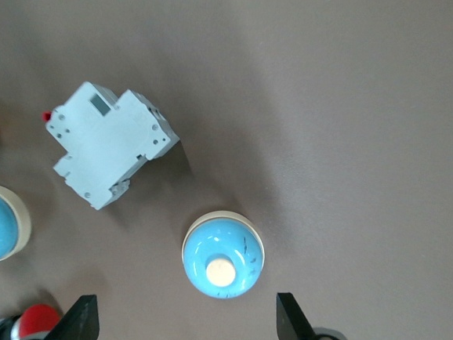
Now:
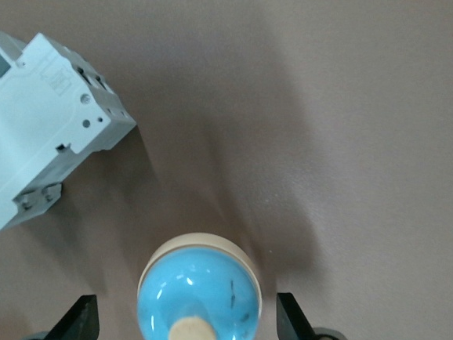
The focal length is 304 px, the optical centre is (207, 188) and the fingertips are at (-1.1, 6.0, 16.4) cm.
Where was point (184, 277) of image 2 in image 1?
[213, 237]
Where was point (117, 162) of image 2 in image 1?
[165, 164]
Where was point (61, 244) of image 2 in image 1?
[129, 219]
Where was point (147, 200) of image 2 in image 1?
[186, 188]
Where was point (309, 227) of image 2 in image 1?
[291, 202]
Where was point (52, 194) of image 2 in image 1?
[124, 186]
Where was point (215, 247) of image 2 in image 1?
[233, 219]
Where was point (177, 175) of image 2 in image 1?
[206, 171]
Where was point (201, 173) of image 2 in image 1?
[221, 170]
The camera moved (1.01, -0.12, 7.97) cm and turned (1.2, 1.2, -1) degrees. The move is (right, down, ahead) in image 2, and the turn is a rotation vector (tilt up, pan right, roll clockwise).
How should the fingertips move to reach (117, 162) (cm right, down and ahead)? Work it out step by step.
Match in image 1: (165, 164)
Lens distortion: small
With the camera's turn undone = (165, 164) rotated by (-1.2, -1.2, 1) degrees = (159, 170)
Shift in x = 159 - 117 = 42 px
Pixels from centre = 159 - 207 = -48 px
Depth = (focal length * move right - pixels from centre * move ahead) / shift = (304 * 1.01 - (-48) * 7.97) / 42 = (307.04 - (-382.56)) / 42 = 689.6 / 42 = 16.4 cm
Right of the camera = (x - centre x) * depth / focal length = (117 - 207) * 16.4 / 304 = -4.9 cm
Down from the camera = (y - centre y) * depth / focal length = (162 - 188) * 16.4 / 304 = -1.4 cm
Offset = (right, down, depth) - fingertips = (-4.9, -1.4, 16.4) - (-1.1, 6.0, 16.4) = (-3.8, -7.4, 0.0) cm
Is that point where the fingertips would close? no
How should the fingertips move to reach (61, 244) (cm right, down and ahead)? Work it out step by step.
Match in image 1: (129, 219)
Lens distortion: small
With the camera's turn undone = (129, 219) rotated by (-1.2, -1.2, 1) degrees = (121, 224)
Shift in x = 121 - 61 = 60 px
Pixels from centre = 121 - 207 = -86 px
Depth = (focal length * move right - pixels from centre * move ahead) / shift = (304 * 1.01 - (-86) * 7.97) / 60 = (307.04 - (-685.42)) / 60 = 992.46 / 60 = 16.5 cm
Right of the camera = (x - centre x) * depth / focal length = (61 - 207) * 16.5 / 304 = -7.9 cm
Down from the camera = (y - centre y) * depth / focal length = (244 - 188) * 16.5 / 304 = 3.0 cm
Offset = (right, down, depth) - fingertips = (-7.9, 3.0, 16.5) - (-1.1, 6.0, 16.4) = (-6.8, -3.0, 0.1) cm
Is that point where the fingertips would close? no
